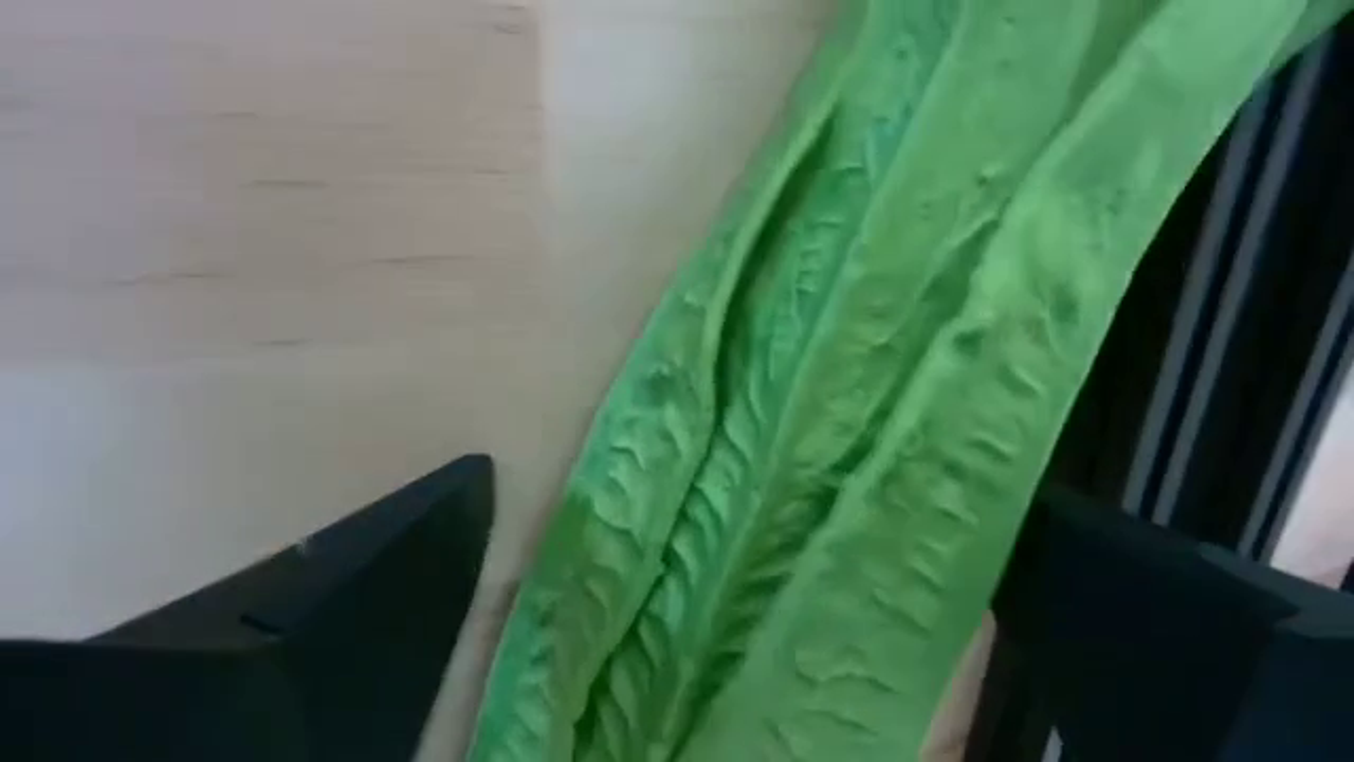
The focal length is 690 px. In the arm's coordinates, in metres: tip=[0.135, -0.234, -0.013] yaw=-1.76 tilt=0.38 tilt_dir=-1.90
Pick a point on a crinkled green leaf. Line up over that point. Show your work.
Crinkled green leaf: pixel (849, 424)
Going straight down, the gripper lands at: (739, 498)
Error right in the image ~ 0.011 m
Error up in the image ~ 0.016 m
Image right, in the arm's axes = (cos(yaw), sin(yaw)) = (cos(-1.76), sin(-1.76)) = (-0.188, -0.982)
Image up, in the arm's axes = (-sin(yaw), cos(yaw)) = (0.982, -0.188)
Move = error right * image right + error up * image up = 0.011 * (-0.188, -0.982) + 0.016 * (0.982, -0.188) = (0.014, -0.014) m
Goal = tip + move = (0.135, -0.234) + (0.014, -0.014) = (0.149, -0.248) m
Length of the move = sqrt(0.014**2 + (-0.014)**2) = 0.01980 m
Lined up before moving (within 0.02 m)? 0.01980 < 0.02, so yes
